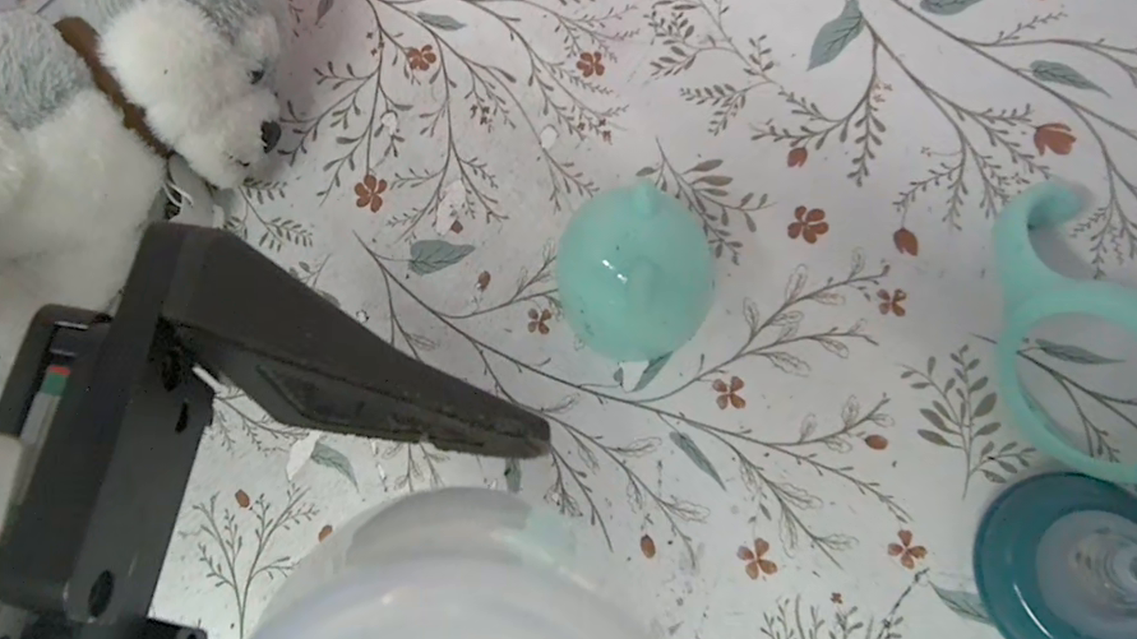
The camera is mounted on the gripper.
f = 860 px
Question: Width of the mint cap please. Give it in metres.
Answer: 0.065 metres

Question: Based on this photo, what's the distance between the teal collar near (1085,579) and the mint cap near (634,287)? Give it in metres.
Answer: 0.174 metres

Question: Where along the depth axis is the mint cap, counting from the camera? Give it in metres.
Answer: 0.338 metres

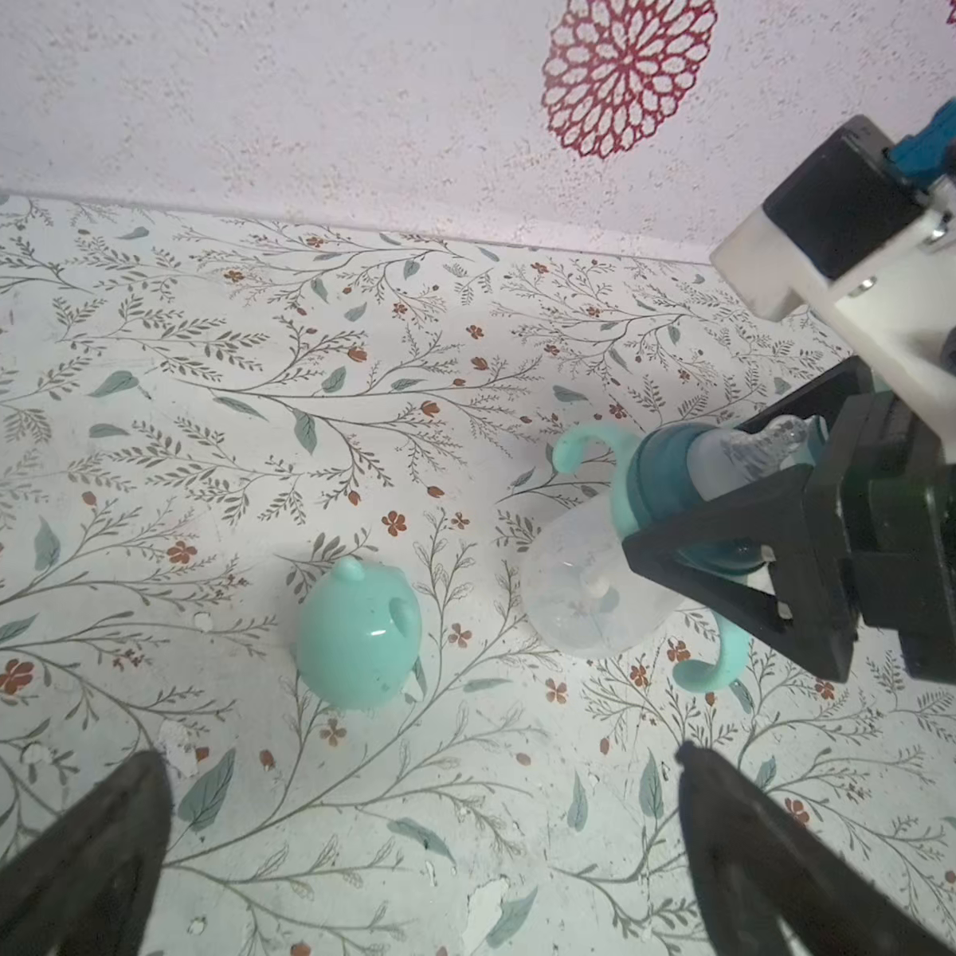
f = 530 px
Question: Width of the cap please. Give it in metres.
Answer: 0.061 metres

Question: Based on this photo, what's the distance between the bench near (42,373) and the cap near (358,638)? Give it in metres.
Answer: 0.276 metres

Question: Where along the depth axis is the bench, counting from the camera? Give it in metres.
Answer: 0.348 metres

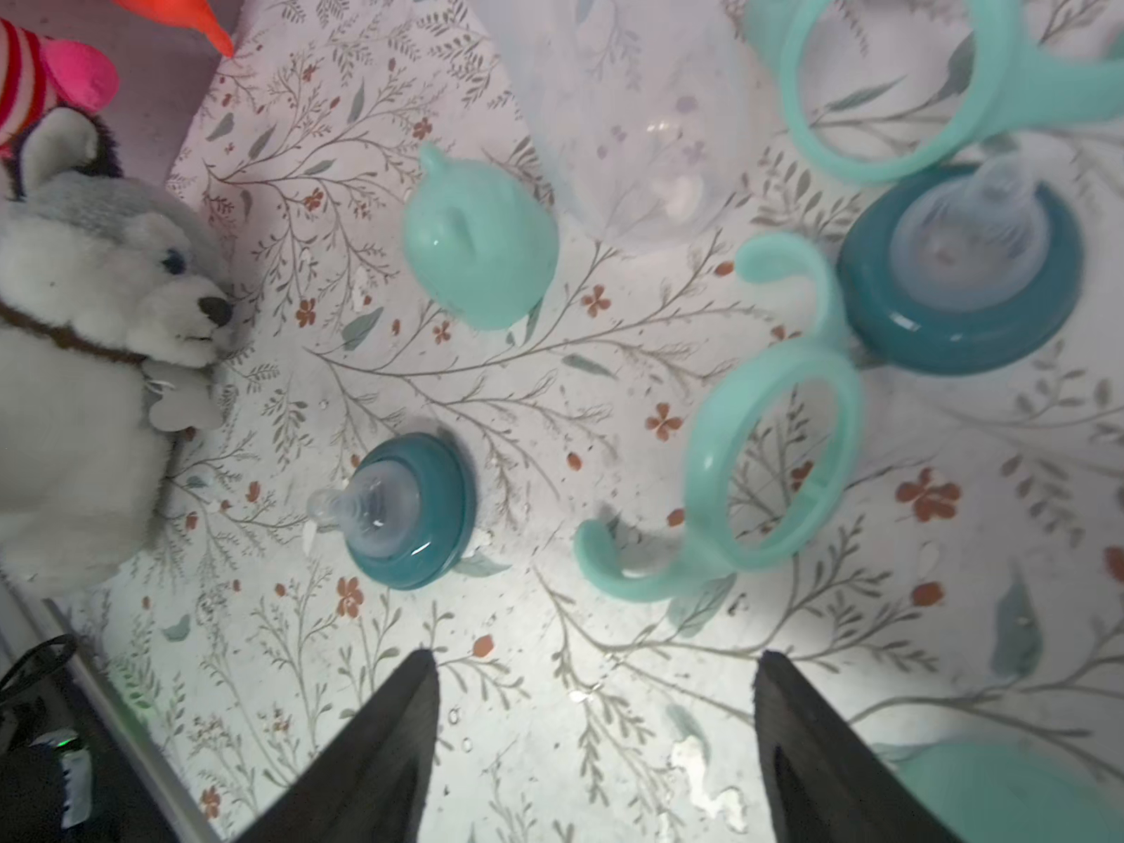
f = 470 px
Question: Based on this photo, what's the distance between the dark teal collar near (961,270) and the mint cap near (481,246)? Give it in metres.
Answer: 0.169 metres

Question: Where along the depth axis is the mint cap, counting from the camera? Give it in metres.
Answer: 0.197 metres

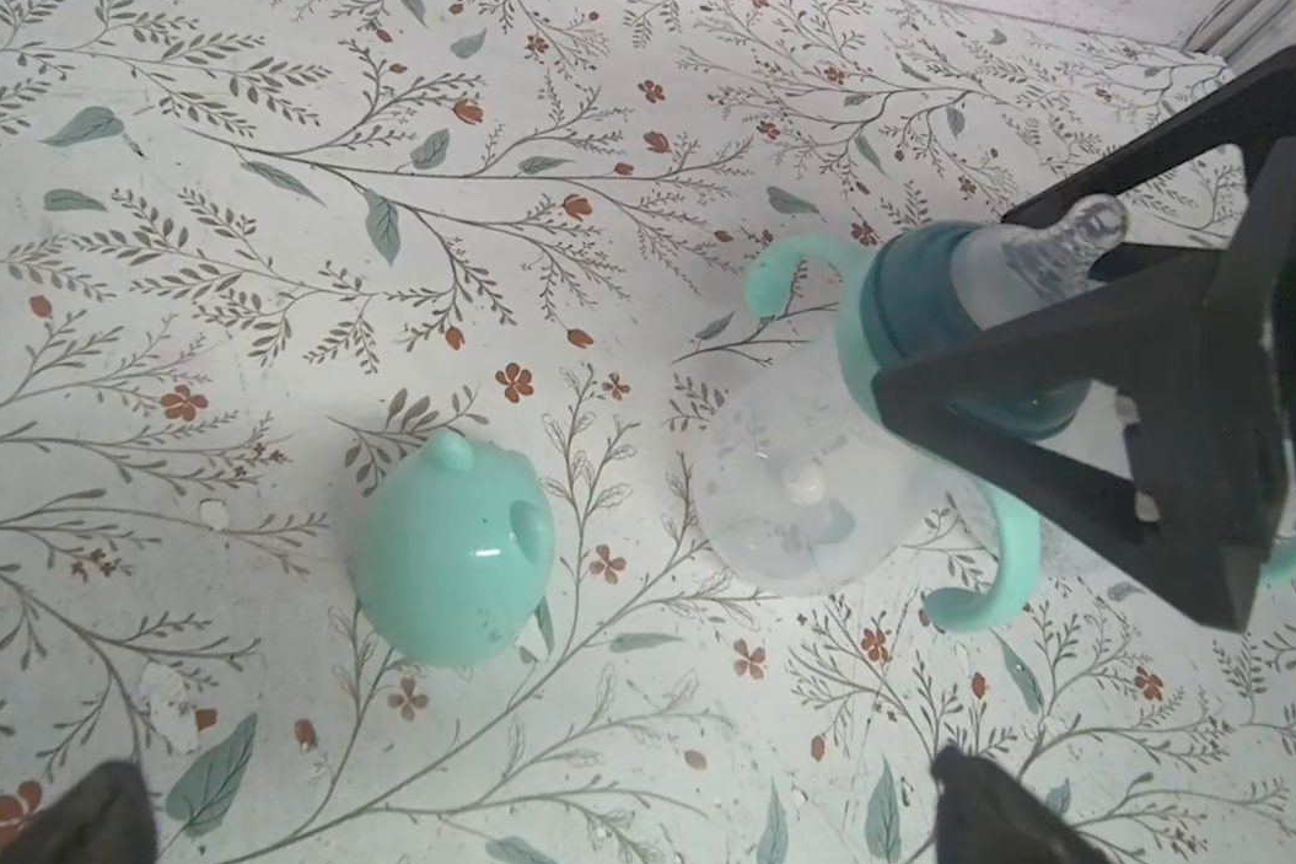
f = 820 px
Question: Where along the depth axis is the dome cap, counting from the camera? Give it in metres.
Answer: 0.245 metres

